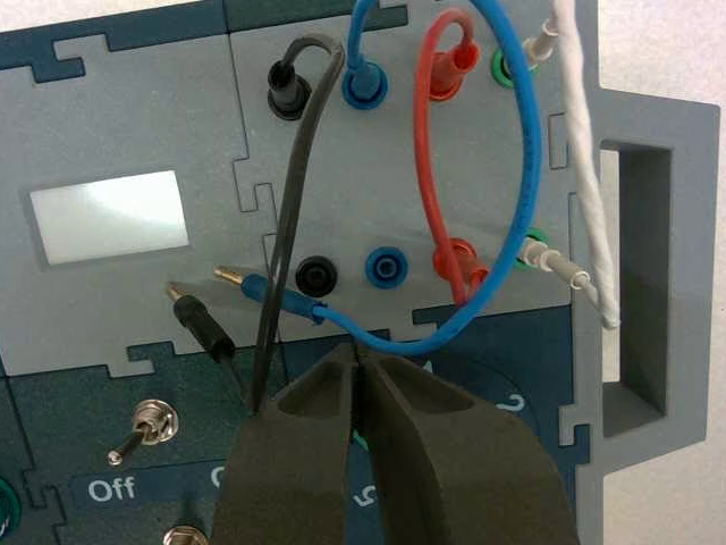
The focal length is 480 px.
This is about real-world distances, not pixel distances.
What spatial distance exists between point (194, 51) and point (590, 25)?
0.383 feet

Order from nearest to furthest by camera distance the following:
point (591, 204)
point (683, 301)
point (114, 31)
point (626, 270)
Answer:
1. point (591, 204)
2. point (114, 31)
3. point (683, 301)
4. point (626, 270)

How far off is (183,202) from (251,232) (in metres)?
0.024

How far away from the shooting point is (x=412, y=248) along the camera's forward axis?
0.157 m

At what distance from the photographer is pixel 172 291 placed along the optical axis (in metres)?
0.155

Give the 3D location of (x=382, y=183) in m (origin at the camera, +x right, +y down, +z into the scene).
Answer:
(0.006, -0.028, 0.152)

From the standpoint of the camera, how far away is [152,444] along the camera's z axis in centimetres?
16.7

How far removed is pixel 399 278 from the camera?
0.156 meters

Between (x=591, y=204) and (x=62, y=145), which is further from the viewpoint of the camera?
(x=62, y=145)

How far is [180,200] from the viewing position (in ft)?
0.491

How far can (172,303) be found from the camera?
0.157m

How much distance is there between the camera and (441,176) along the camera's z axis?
0.502 ft

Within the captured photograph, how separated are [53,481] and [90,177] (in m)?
0.114

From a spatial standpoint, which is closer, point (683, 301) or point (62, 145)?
point (62, 145)

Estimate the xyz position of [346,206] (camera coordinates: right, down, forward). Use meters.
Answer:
(-0.005, -0.021, 0.153)

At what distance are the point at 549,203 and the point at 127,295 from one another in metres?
0.140

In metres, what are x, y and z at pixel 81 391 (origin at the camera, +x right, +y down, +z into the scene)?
(-0.099, 0.042, 0.161)

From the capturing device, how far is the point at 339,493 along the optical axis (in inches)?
2.74

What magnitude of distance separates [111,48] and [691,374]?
8.52 inches

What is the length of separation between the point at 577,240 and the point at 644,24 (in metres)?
0.137

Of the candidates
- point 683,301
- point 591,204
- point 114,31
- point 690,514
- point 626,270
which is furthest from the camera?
point 690,514

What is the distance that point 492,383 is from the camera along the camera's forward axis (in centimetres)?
17.0
